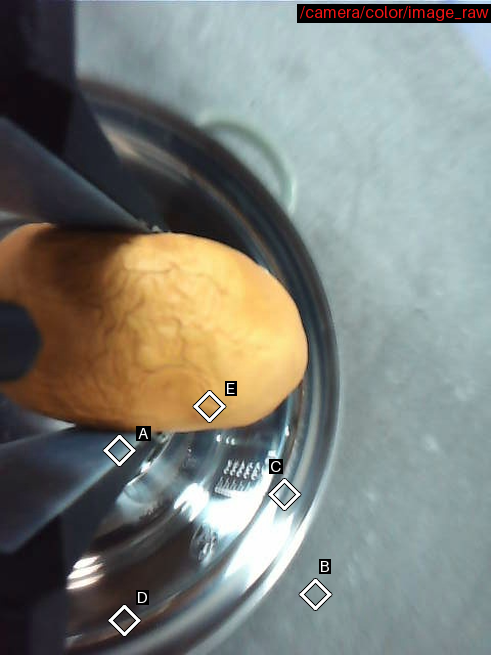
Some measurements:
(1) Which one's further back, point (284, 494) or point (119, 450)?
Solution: point (284, 494)
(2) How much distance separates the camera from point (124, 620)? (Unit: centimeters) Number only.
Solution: 17.1
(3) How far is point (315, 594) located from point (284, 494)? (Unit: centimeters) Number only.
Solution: 18.9
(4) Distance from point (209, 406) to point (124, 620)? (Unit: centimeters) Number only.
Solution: 11.6
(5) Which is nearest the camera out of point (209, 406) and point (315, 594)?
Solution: point (209, 406)
